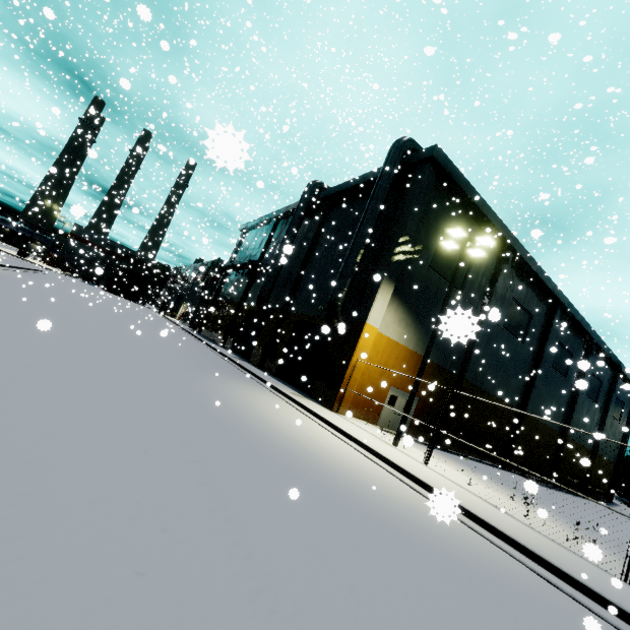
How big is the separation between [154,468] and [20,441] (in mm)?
1531

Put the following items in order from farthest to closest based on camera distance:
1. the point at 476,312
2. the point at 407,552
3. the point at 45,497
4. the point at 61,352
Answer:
the point at 476,312, the point at 61,352, the point at 407,552, the point at 45,497

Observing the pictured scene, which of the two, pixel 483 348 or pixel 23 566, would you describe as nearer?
pixel 23 566

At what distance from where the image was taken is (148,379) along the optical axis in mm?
9063

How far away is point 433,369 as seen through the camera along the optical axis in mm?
21422

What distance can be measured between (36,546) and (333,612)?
8.67ft

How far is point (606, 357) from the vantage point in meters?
36.6

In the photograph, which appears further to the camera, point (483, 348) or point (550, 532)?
point (483, 348)

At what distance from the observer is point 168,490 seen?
3995 mm

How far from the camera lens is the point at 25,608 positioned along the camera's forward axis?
6.68ft

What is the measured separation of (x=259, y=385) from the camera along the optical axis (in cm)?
1735

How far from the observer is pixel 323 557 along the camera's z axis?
3.94 m

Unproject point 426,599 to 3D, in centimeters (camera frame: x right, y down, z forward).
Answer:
(137, 349, 397)

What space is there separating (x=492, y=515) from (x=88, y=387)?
1009 cm

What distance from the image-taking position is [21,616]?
6.50 feet

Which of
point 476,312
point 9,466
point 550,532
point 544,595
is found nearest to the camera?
point 9,466

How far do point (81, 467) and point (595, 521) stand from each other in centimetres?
2423

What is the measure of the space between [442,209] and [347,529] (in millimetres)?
19873

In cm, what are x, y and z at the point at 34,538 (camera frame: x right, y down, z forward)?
(-224, 178, 256)

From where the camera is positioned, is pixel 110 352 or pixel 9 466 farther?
pixel 110 352

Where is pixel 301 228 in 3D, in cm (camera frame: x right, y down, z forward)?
(-128, -810, 3043)

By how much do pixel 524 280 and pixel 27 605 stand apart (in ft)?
103

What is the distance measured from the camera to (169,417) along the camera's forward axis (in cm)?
669
